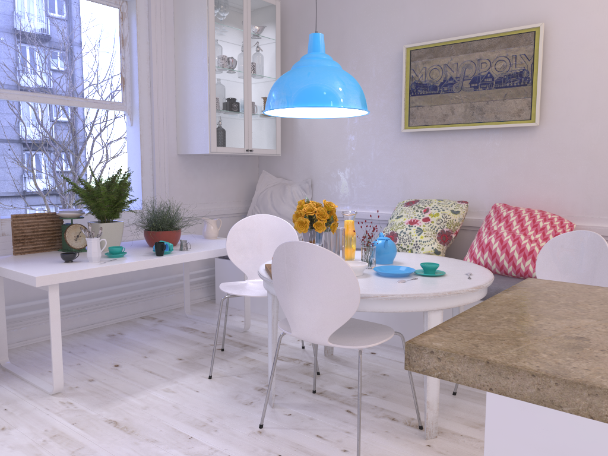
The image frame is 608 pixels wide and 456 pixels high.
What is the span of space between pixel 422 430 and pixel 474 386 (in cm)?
165

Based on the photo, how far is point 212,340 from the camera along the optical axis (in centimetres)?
345

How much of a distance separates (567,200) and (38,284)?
10.0 feet

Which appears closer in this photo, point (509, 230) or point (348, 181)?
point (509, 230)

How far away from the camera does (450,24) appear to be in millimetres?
3705

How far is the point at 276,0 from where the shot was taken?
14.6 feet

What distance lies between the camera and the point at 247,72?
4.23m

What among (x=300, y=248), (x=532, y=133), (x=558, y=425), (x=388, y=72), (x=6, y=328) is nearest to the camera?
(x=558, y=425)

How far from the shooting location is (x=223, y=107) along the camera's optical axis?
4.07 m

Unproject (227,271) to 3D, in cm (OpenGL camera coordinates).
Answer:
(-63, -35, -428)

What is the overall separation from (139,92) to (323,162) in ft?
5.16

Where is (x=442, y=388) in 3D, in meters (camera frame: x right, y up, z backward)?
(0.71, -0.82, -2.71)

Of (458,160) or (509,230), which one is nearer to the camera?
(509,230)

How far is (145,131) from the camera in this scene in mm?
4037

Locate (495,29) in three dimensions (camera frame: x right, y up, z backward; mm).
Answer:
(1278, 1322, -3515)

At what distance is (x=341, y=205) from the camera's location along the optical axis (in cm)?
441

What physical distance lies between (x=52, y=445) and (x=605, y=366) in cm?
212

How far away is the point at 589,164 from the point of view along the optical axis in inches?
127

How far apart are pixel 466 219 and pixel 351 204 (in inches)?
39.3

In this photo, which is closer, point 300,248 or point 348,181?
point 300,248

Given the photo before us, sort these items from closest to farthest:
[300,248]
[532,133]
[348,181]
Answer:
1. [300,248]
2. [532,133]
3. [348,181]

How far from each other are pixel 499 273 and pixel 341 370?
1119mm

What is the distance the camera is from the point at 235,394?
2.62 meters
